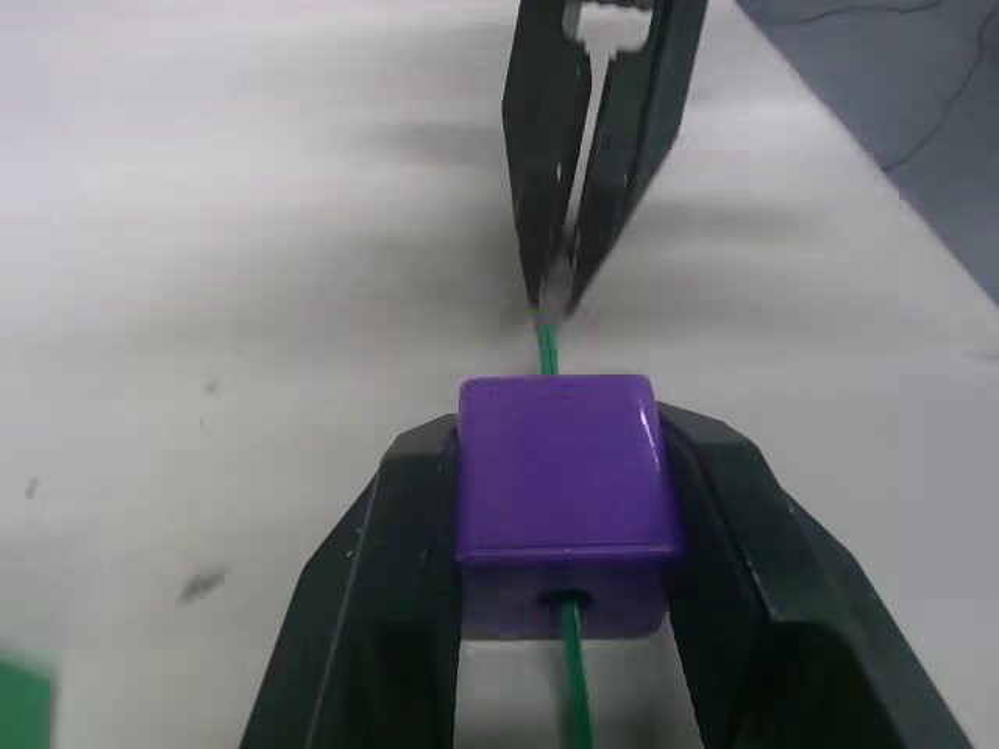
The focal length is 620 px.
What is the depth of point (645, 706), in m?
0.09
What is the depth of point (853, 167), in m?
0.17
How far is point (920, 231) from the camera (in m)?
0.15
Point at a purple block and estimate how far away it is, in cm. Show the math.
Pixel: (567, 507)
Edges: (458, 507), (675, 507)
Apparent size = 675 - 458 = 217 px
Actual size: about 2.7 cm
Distance from the camera = focal length * actual size / apparent size = 620 * 2.7 / 217 = 7.7 cm
